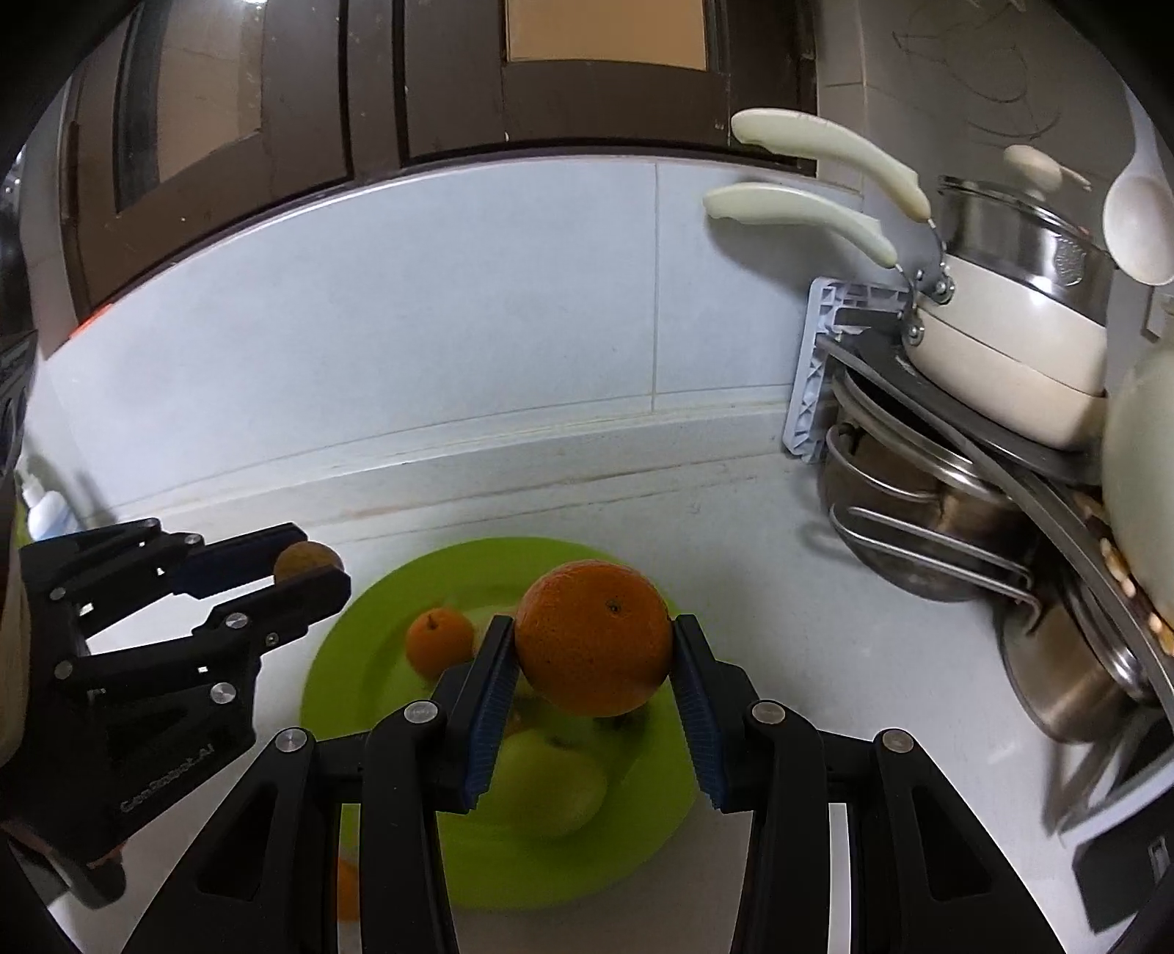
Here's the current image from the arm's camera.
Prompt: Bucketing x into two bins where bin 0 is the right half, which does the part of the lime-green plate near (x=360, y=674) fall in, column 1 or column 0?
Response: column 1

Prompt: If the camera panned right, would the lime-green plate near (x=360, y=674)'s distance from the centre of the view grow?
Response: yes

